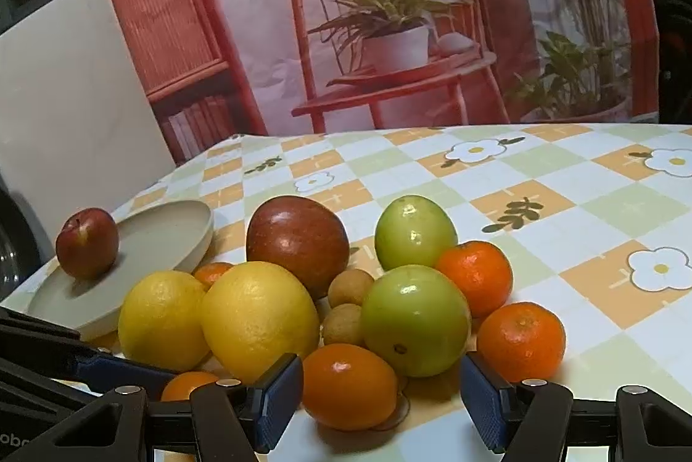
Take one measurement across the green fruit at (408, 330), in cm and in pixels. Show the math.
Physical size ≈ 4.3 cm
Edge pixels: (385, 360), (449, 279)
Size in the image = √((449 - 385)² + (360 - 279)²) = 103 px
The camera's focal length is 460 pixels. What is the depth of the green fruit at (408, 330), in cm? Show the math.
Distance = focal length × physical size / size in the image = 460 × 4.3 / 103 = 19.2 cm
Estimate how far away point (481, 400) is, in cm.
11.6
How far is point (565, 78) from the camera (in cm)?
100.9
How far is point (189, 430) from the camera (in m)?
0.086
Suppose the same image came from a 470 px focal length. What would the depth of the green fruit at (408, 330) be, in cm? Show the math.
Distance = focal length × physical size / size in the image = 470 × 4.3 / 103 = 19.6 cm
